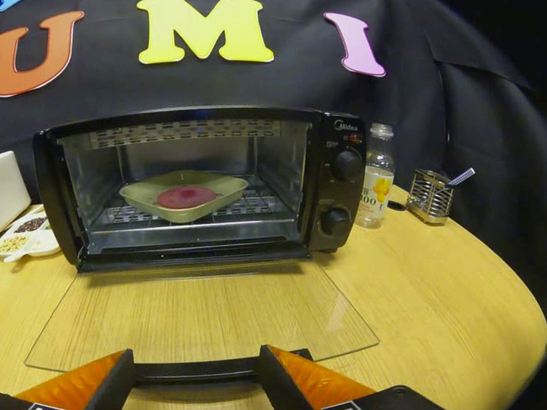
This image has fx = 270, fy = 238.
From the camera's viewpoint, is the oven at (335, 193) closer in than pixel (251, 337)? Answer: No
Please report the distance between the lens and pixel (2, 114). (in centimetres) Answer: 36.5 centimetres
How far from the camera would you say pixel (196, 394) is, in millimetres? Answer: 129 millimetres
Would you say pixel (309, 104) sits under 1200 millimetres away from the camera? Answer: Yes
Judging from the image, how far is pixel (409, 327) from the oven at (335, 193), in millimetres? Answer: 180 millimetres
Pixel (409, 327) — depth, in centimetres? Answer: 22.3 centimetres
